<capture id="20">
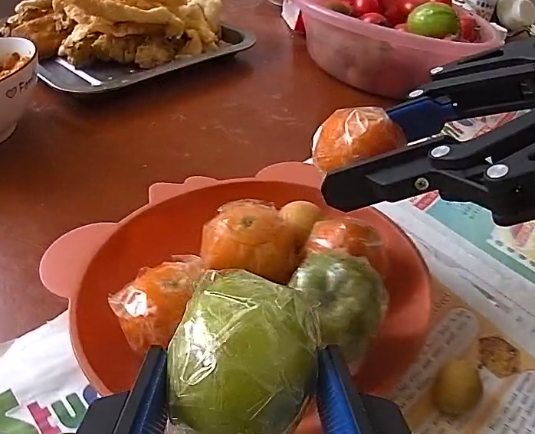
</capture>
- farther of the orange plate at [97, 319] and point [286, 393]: The orange plate at [97, 319].
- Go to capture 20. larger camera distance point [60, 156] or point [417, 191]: Point [60, 156].
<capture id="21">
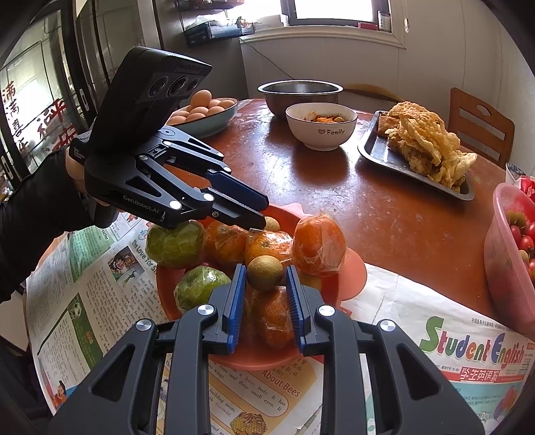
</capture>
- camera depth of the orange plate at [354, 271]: 137 mm.
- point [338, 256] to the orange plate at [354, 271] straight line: 30 mm.
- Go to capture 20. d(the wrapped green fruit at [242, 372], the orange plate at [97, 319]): 99 mm.
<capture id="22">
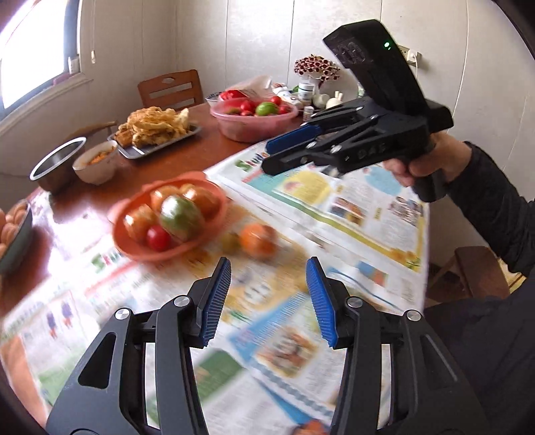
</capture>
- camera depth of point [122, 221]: 221 mm.
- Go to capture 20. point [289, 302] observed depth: 111 mm.
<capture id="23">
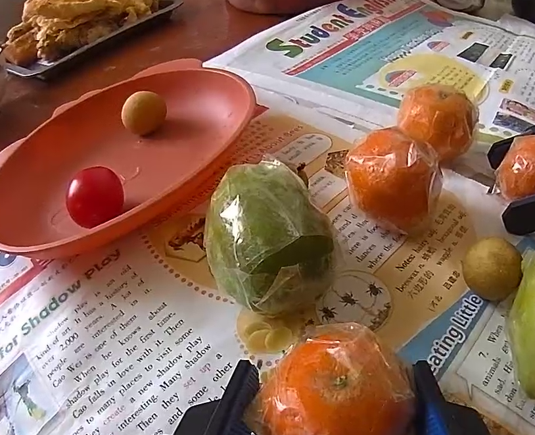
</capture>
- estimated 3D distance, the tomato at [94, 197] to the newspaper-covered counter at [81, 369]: 74 mm.
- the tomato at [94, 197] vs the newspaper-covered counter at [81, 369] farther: The tomato.
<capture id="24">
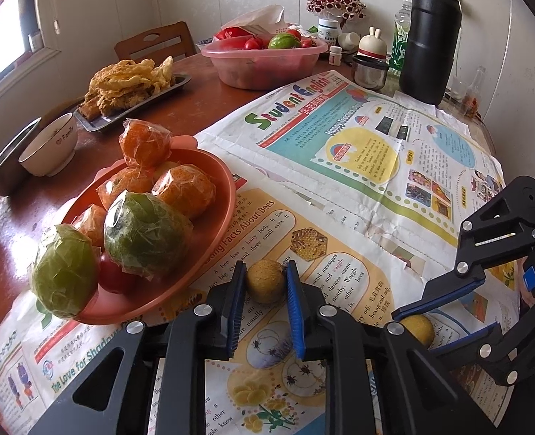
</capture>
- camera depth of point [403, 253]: 135 mm.
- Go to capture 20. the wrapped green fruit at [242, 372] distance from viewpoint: 97 mm.
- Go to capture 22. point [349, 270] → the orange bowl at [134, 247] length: 254 mm.
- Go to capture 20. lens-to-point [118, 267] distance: 201 mm.
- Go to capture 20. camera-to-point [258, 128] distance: 342 mm.
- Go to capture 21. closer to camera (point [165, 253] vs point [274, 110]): Point [165, 253].
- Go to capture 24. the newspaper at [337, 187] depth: 173 mm.
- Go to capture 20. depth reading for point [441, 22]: 372 mm.
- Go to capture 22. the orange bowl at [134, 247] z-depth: 206 mm.
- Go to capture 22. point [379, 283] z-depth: 204 mm.
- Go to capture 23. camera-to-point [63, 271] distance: 167 mm.
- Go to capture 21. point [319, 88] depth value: 418 mm.
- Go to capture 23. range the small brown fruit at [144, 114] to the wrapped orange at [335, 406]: 194 mm.
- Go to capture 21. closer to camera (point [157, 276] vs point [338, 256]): Point [338, 256].
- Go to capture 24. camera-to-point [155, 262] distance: 97 mm.
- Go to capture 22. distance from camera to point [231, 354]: 146 mm.
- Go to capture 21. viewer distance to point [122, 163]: 116 mm.
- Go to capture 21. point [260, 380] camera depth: 113 mm.
